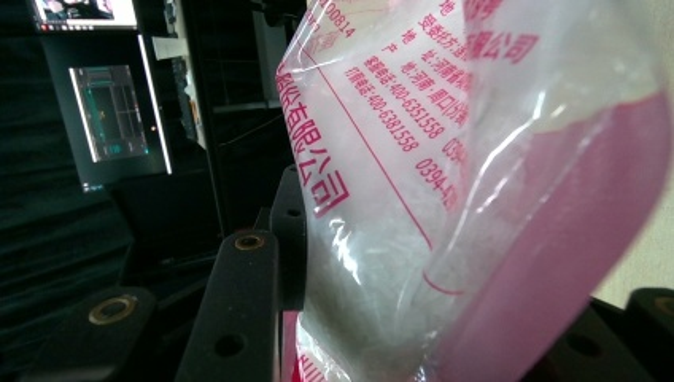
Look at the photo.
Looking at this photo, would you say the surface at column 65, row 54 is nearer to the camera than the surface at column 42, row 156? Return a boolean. true
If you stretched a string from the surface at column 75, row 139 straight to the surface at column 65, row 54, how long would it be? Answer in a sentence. My estimate is 36 cm.
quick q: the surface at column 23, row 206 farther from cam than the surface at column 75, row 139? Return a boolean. true
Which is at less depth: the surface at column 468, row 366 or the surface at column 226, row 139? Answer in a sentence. That would be the surface at column 468, row 366.
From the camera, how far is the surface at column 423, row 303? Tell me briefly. Around 7 cm.
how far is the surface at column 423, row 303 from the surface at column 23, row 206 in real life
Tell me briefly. About 256 cm, straight-line.
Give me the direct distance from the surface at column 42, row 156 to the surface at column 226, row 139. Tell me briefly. Somewhere around 107 cm.
